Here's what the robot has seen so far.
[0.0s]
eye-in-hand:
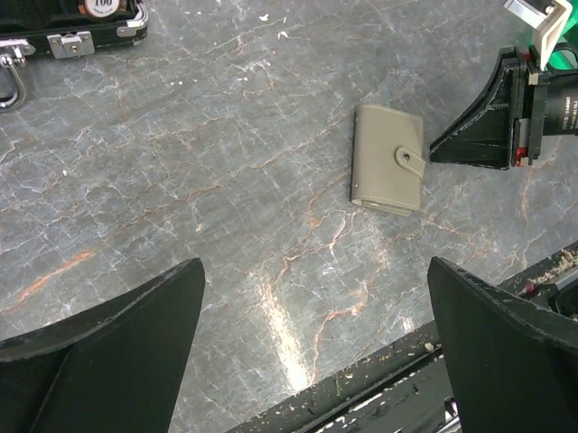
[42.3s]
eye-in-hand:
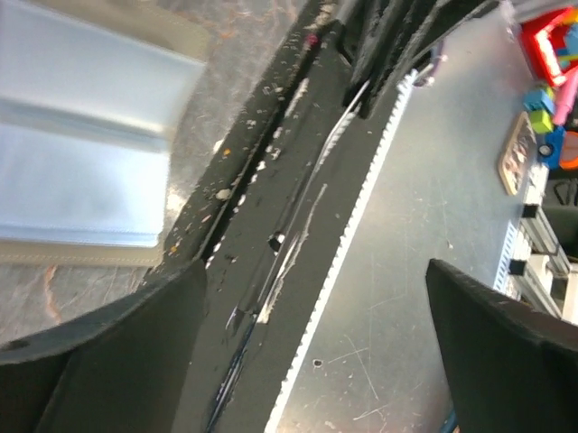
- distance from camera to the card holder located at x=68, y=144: 0.223 m
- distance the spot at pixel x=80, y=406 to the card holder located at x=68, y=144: 0.188 m
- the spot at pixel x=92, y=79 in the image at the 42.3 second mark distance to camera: 0.212 m
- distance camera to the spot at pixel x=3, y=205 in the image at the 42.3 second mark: 0.208 m
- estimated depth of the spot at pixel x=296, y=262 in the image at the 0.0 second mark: 0.356 m
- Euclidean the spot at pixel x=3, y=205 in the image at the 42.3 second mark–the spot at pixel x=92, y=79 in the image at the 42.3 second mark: 0.078 m
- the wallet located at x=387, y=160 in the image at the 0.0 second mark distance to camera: 0.403 m
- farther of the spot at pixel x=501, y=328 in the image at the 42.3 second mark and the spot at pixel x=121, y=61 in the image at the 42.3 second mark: The spot at pixel x=121, y=61 in the image at the 42.3 second mark
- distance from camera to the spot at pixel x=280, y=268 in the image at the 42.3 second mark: 0.330 m
